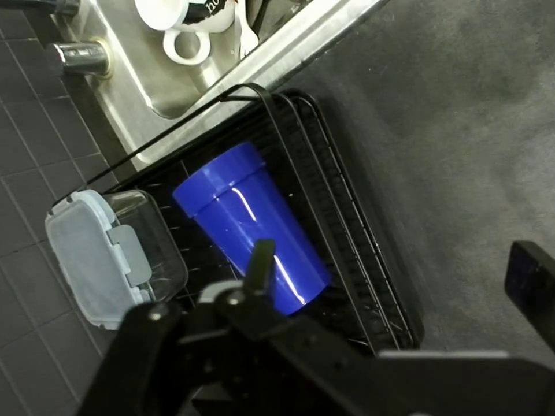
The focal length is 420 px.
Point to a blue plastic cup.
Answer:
(256, 214)

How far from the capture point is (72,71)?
60.4 centimetres

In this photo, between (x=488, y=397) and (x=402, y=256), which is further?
(x=402, y=256)

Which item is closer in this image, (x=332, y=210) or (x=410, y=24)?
(x=410, y=24)

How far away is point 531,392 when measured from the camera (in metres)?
0.080

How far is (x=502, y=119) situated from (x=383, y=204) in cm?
13.3

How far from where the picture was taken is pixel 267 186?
15.21 inches

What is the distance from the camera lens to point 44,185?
2.063ft

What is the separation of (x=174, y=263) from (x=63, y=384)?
23.1 centimetres

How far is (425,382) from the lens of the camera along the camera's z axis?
0.083m

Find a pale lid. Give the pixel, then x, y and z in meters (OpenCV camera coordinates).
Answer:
[92, 260], at (-0.199, 0.057, 0.478)

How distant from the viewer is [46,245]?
0.593m

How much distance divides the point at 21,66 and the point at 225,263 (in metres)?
0.443

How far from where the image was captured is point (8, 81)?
0.646m

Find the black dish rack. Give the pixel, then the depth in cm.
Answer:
[343,231], 40.2 cm

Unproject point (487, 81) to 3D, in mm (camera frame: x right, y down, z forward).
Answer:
(170, -102, 330)

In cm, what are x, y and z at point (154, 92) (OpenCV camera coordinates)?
(-17.4, -16.4, 62.1)

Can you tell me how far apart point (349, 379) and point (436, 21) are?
0.342 meters

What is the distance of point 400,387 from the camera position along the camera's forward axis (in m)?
0.075

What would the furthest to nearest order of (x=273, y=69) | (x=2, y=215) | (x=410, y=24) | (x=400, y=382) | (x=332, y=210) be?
1. (x=2, y=215)
2. (x=273, y=69)
3. (x=332, y=210)
4. (x=410, y=24)
5. (x=400, y=382)
